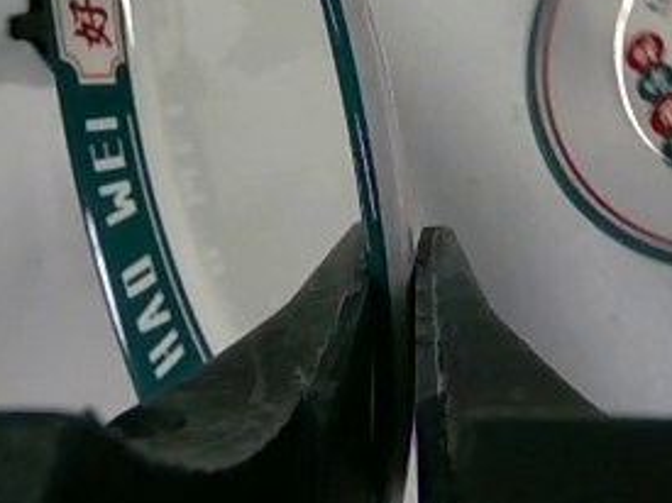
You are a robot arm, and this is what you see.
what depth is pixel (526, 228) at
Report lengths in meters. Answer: It's 0.444 meters away.
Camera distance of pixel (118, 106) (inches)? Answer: Estimated at 10.5 inches.
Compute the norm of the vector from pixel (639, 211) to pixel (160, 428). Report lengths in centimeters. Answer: About 33.7 centimeters apart.
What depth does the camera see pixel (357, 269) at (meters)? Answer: It's roughly 0.121 meters from the lens.
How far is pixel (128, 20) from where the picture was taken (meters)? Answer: Roughly 0.261 meters.
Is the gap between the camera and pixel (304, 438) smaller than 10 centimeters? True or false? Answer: true
